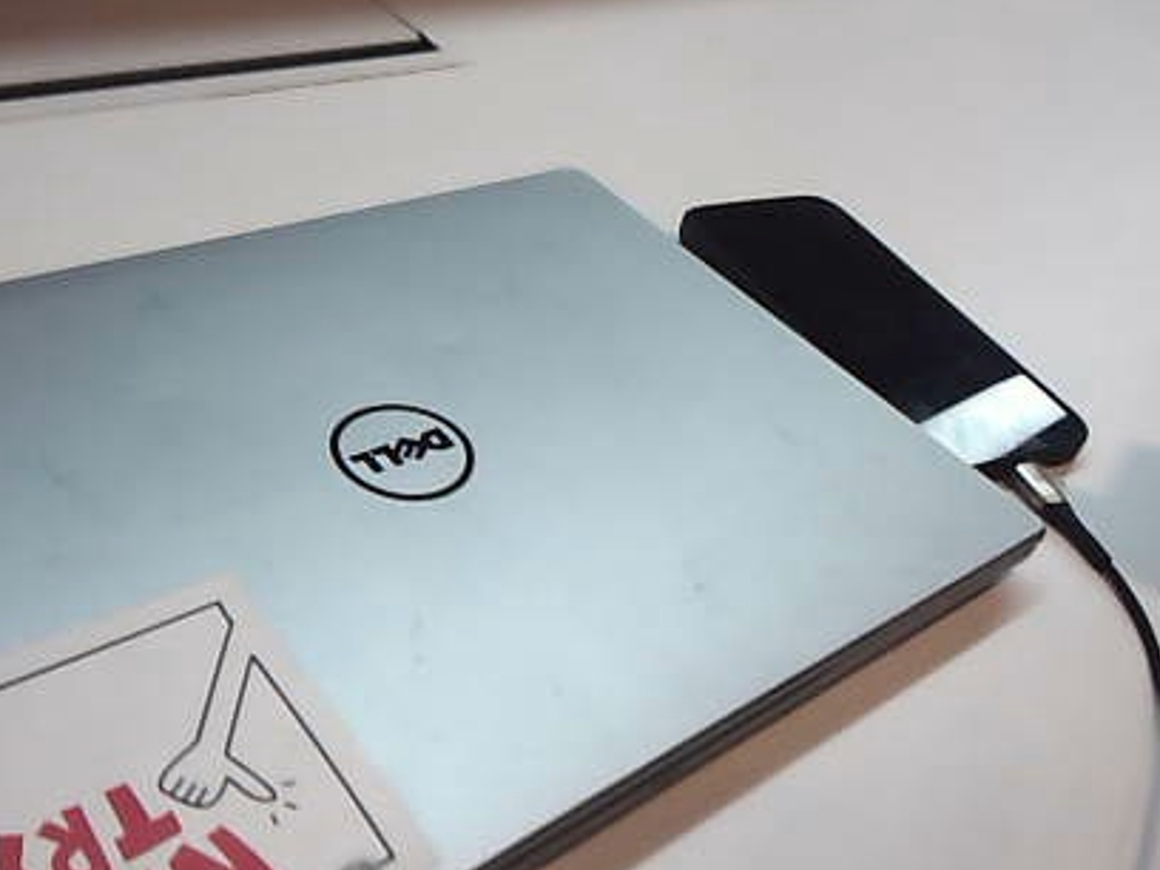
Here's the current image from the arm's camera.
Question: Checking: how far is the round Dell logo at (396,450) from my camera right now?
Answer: approx. 35.9 cm

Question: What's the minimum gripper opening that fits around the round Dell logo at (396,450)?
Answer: approx. 4.0 cm

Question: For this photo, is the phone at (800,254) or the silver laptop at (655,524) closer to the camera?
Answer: the silver laptop

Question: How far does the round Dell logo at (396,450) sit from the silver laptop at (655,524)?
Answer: approx. 7.5 cm

